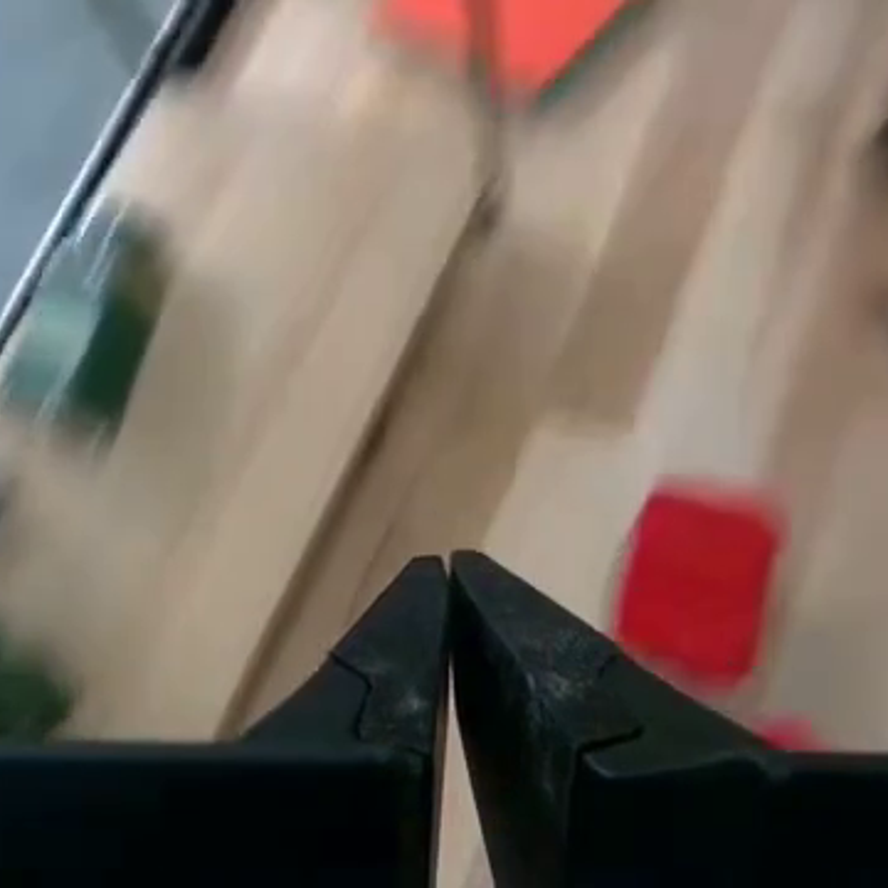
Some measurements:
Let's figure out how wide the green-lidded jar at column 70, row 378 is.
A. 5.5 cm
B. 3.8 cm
A
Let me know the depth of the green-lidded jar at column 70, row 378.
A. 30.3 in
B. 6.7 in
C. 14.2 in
C
